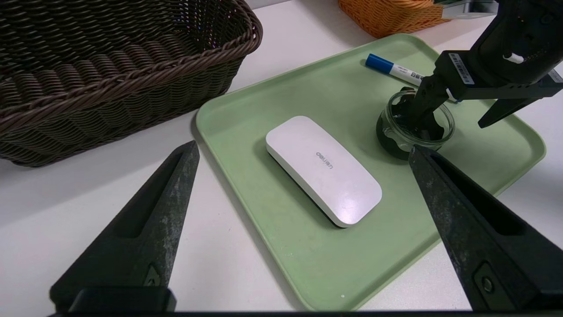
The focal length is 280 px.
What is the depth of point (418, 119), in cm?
30.5
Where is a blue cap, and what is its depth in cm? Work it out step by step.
Position in the image: (376, 63)
Edges: (366, 58), (391, 69)
Size in pixels = √((391 - 366)² + (69 - 58)²) = 27 px
Actual size ≈ 3.8 cm
Distance from the camera = focal length × actual size / size in pixels = 280 × 3.8 / 27 = 39.4 cm
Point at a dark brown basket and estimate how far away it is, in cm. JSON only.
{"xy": [114, 64], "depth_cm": 35.4}
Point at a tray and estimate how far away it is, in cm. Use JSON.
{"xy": [339, 263], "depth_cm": 26.5}
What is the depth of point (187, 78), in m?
0.27
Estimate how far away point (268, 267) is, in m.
0.26
